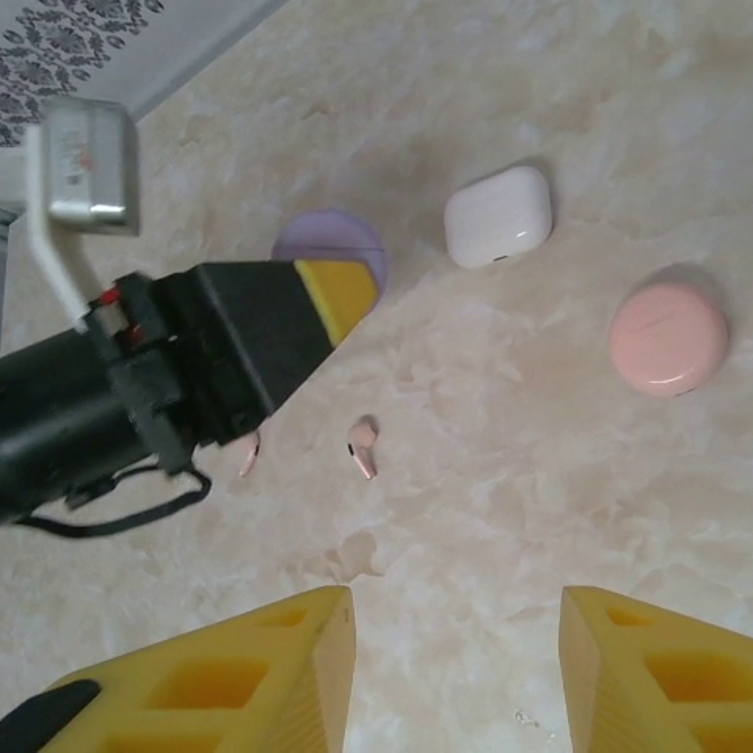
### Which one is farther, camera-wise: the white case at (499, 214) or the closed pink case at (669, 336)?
The white case is the more distant one.

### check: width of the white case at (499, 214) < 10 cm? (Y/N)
Y.

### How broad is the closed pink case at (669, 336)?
Looks like 4.7 cm.

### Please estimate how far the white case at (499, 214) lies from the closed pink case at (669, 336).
It's about 11.0 cm.

